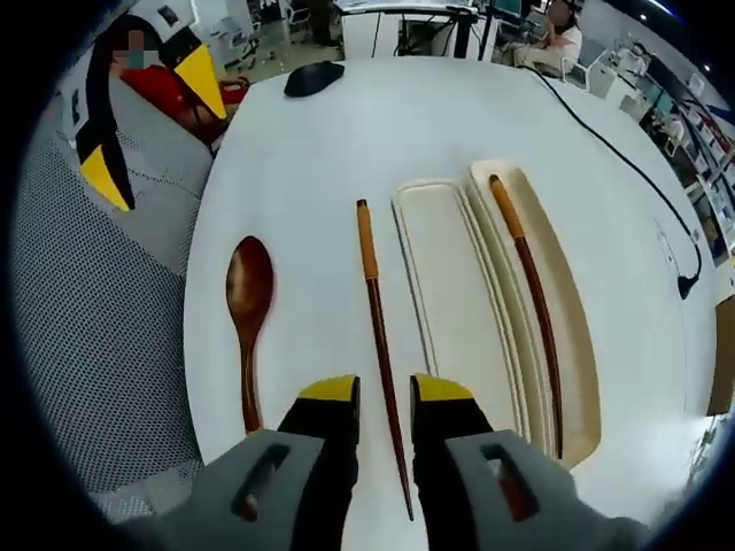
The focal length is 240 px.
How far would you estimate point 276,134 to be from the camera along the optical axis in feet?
0.742

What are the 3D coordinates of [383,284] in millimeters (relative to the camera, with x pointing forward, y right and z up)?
(156, 2, -10)

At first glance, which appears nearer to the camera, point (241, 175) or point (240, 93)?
point (241, 175)

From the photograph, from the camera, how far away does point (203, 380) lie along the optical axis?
0.427 ft

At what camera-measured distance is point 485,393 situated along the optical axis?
12.6 centimetres

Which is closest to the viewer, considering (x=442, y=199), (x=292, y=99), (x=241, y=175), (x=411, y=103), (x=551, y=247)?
(x=551, y=247)

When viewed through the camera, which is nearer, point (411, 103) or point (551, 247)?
point (551, 247)

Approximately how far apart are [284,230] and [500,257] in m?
0.158

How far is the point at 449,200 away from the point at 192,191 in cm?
26.4

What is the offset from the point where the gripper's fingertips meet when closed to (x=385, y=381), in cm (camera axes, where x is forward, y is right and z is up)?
(0.4, -0.8, -1.1)

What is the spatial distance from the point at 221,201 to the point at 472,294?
23.3 cm

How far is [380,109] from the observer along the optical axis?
0.236m

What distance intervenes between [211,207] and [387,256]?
17.8 cm

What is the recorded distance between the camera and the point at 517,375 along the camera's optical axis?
12.6 cm

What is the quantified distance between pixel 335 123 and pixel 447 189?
146mm

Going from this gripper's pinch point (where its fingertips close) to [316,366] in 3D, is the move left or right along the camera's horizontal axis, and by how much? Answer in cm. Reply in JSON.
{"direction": "left", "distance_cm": 5.0}

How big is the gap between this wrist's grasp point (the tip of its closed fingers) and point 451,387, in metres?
0.043

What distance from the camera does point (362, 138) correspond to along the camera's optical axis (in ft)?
0.701

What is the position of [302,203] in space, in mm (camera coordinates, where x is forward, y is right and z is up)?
(184, -62, 53)

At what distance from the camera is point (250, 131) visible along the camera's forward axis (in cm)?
23.6

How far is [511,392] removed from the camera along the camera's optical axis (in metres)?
0.124

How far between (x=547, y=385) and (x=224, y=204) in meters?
0.293

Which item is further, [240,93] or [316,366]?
[240,93]

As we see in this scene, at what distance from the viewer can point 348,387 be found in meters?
0.092

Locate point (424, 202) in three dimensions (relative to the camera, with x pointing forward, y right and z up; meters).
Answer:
(0.179, 0.035, 0.051)

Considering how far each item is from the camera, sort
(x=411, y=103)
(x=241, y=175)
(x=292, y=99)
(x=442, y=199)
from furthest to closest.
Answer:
(x=292, y=99)
(x=411, y=103)
(x=241, y=175)
(x=442, y=199)

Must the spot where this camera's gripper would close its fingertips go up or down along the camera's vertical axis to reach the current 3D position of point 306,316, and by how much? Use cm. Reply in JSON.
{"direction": "up", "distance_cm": 2.5}
